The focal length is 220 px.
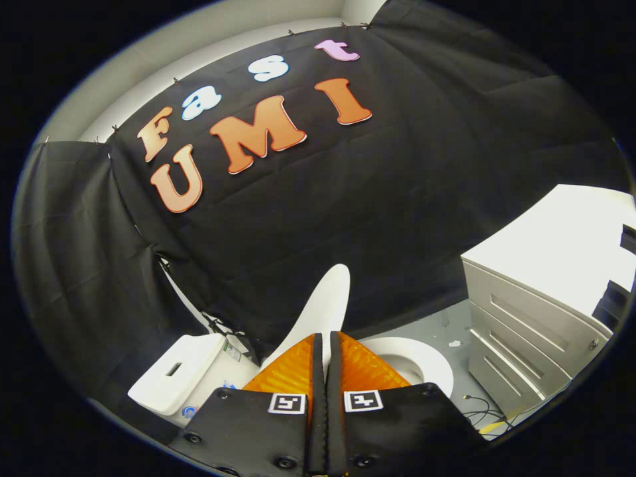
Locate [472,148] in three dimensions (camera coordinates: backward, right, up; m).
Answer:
(-0.804, 0.770, 0.541)

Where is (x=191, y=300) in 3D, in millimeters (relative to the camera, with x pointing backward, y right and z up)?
(-1135, -794, -429)

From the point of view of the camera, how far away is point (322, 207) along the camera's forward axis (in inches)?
36.88

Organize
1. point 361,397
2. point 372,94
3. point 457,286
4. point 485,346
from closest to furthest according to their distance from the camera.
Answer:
point 361,397, point 485,346, point 372,94, point 457,286

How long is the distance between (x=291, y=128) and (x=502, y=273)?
95.3 centimetres

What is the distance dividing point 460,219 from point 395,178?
0.416m

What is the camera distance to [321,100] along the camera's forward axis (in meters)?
0.801

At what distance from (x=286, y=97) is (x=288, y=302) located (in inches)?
46.19

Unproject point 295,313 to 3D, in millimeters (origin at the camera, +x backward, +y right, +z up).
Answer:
(-1105, -123, -464)

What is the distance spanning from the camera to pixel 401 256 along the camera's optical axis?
0.983 meters

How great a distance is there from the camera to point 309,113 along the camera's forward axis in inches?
32.38

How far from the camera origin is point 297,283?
3.434ft

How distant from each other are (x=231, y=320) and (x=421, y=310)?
1.122 metres

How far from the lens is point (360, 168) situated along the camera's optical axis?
2.905ft

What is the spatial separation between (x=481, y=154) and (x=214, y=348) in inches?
56.35

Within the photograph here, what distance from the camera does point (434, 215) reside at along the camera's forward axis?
92.2 cm

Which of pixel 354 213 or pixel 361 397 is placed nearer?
pixel 361 397

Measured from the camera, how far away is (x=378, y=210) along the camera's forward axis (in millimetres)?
931

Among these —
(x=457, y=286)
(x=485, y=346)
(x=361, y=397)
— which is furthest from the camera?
(x=457, y=286)

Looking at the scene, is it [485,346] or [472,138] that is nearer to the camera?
[485,346]

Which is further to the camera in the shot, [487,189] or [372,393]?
[487,189]

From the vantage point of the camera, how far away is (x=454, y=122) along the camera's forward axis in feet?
2.551

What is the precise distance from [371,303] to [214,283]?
2.863 feet
